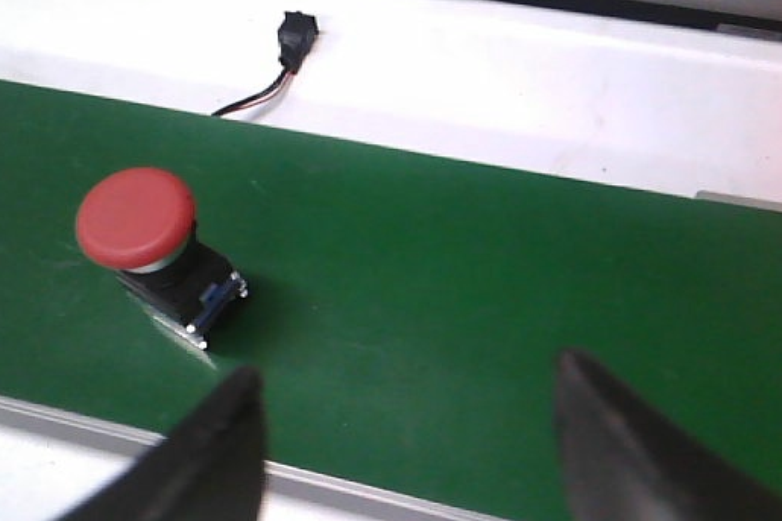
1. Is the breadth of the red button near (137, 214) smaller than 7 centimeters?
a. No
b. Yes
b
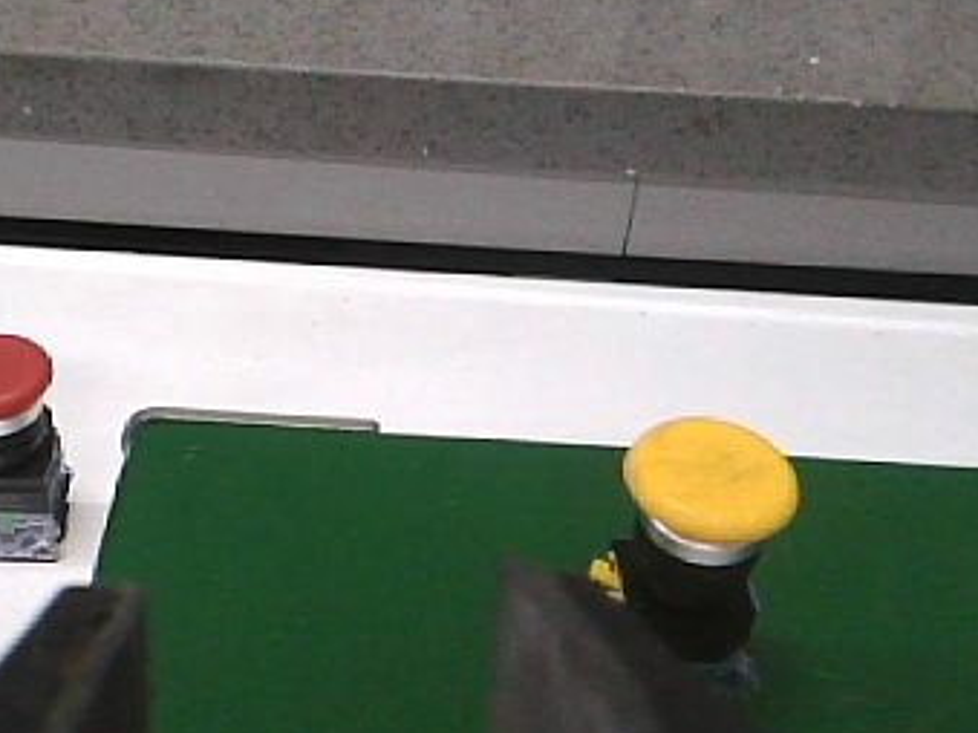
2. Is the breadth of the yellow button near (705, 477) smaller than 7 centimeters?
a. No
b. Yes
b
